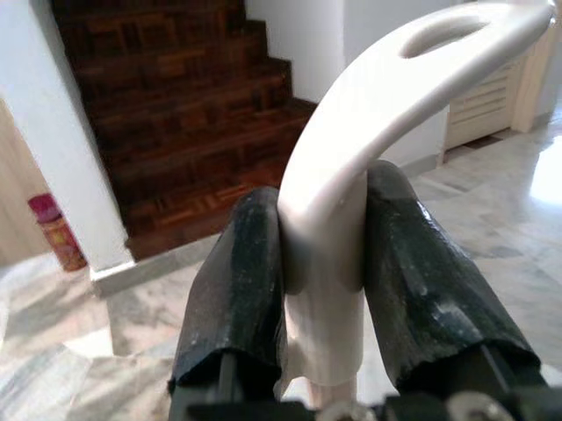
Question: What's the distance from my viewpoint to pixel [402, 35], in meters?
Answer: 0.072 meters

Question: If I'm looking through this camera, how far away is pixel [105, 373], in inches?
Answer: 38.0 inches

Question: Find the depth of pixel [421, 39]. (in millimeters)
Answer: 69 millimeters

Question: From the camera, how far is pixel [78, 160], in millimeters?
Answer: 1008 millimeters

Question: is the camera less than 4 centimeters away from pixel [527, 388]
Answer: no

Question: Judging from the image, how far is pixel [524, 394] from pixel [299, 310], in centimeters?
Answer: 4.6 centimeters

